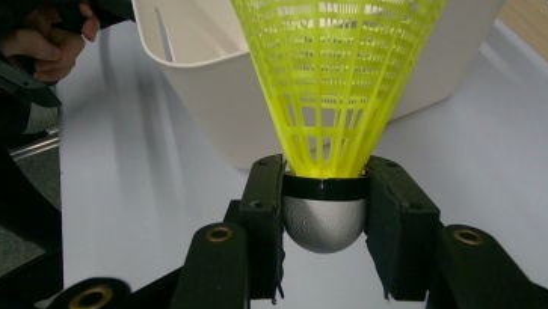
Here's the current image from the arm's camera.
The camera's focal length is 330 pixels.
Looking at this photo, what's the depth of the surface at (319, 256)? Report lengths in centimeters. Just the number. 26.3
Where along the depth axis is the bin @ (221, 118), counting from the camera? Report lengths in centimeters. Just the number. 22.5
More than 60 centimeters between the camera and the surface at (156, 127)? no
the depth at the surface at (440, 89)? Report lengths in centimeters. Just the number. 28.6
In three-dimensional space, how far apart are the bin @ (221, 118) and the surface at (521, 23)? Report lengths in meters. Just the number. 0.394
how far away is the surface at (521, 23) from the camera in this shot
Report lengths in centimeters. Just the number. 38.1
